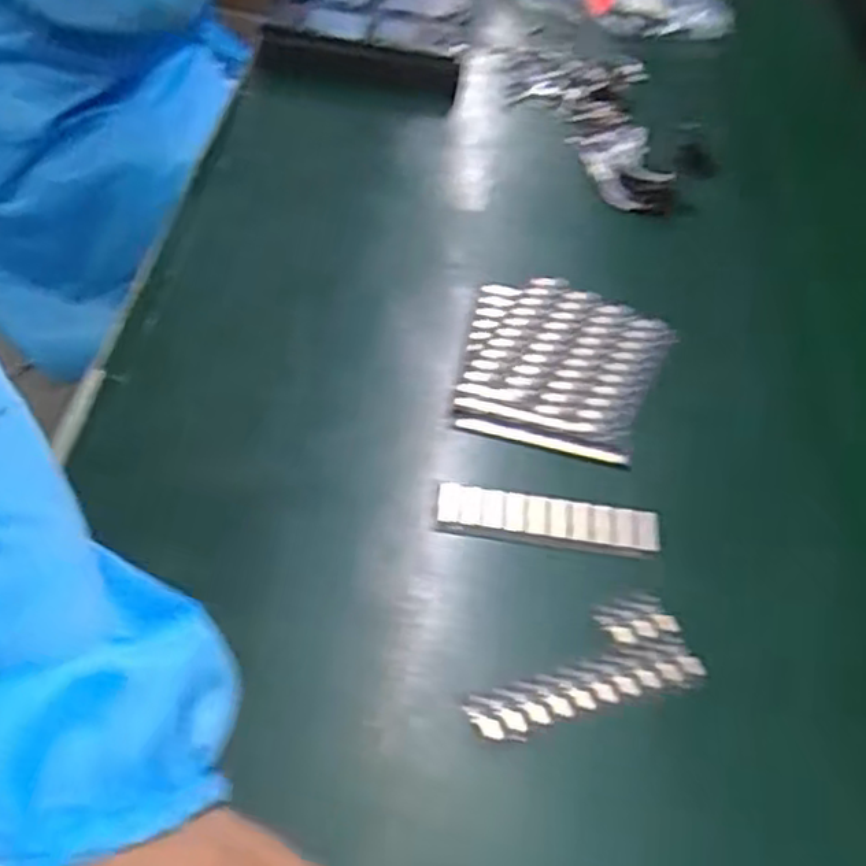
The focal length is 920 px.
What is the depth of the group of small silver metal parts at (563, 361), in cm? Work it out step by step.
Endpoints: (465, 342), (652, 386)
Real span ≈ 10.4 cm
Span in the image = √((652 - 465)² + (386 - 342)²) = 192 px
Distance from the camera = focal length · real span / span in the image = 920 · 10.4 / 192 = 49.8 cm
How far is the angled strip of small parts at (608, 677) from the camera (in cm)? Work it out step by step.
Endpoints: (462, 708), (684, 637)
Real span ≈ 9.6 cm
Span in the image = √((684 - 462)² + (708 - 637)²) = 233 px
Distance from the camera = focal length · real span / span in the image = 920 · 9.6 / 233 = 37.9 cm
